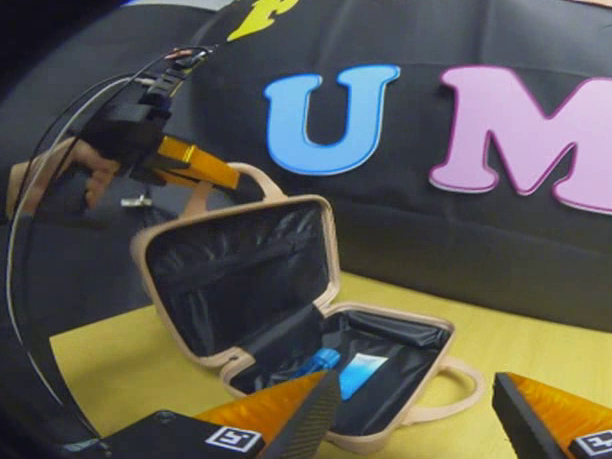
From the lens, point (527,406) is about 8.1 centimeters away.
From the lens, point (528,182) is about 44.3 centimeters away.
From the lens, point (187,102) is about 71.5 centimeters away.
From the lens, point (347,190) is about 68.4 centimeters away.
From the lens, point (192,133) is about 77.7 centimeters away.
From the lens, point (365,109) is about 58.8 centimeters away.
